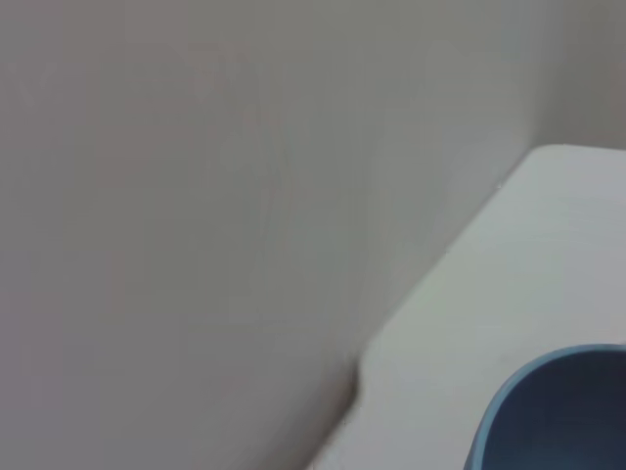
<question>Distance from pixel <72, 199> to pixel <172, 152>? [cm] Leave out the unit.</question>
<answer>5.3</answer>
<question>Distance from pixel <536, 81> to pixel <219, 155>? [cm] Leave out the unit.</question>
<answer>43.0</answer>
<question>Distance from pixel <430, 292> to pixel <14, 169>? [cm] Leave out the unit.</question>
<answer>35.5</answer>
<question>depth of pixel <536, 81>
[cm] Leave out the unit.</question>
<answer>61.0</answer>
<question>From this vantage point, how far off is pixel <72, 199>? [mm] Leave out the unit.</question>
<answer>247</answer>
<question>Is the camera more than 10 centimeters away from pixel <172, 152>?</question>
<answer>yep</answer>
